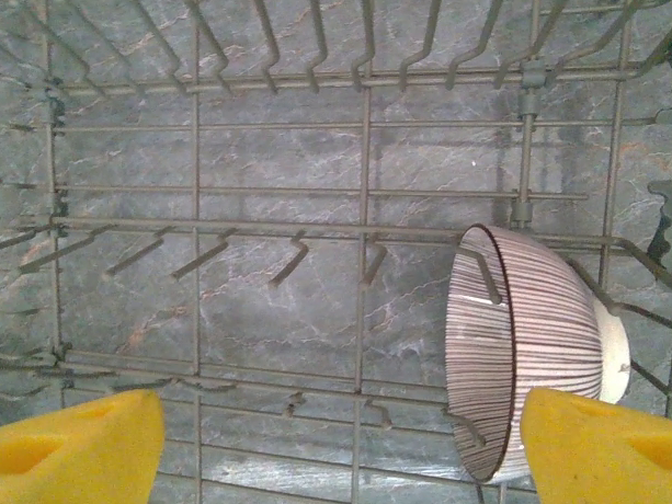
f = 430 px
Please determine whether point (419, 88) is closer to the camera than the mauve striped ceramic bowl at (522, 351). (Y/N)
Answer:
N
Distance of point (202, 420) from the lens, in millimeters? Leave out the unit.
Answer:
327
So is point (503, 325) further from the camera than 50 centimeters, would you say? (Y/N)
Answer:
N
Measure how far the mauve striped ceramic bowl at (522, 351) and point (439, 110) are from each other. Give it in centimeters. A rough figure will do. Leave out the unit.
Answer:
18
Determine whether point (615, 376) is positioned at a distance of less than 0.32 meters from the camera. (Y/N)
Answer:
Y
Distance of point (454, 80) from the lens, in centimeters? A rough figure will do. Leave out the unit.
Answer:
24
